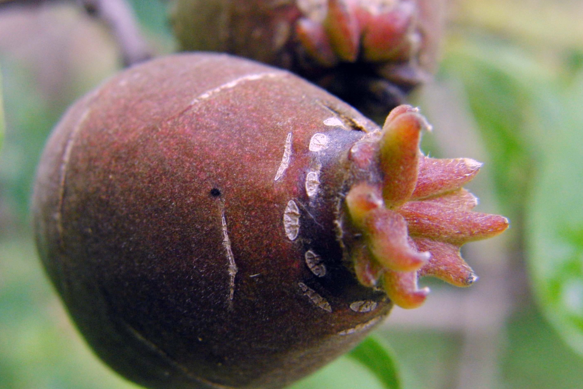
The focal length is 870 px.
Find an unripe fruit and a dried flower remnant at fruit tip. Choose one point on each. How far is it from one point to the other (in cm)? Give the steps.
Unripe fruit: at (240, 224), depth ≈ 7.6 cm
Dried flower remnant at fruit tip: at (411, 211), depth ≈ 7.6 cm
Difference in the image plane ≈ 1.5 cm
Depth difference = 7.6 − 7.6 = 0.0 cm
Distance = √(difference in the image plane² + depth difference²) = √(1.5² + 0.0²) = 1.5 cm
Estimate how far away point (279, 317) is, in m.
0.077
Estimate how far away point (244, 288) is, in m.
0.077
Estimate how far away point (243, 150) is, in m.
0.077
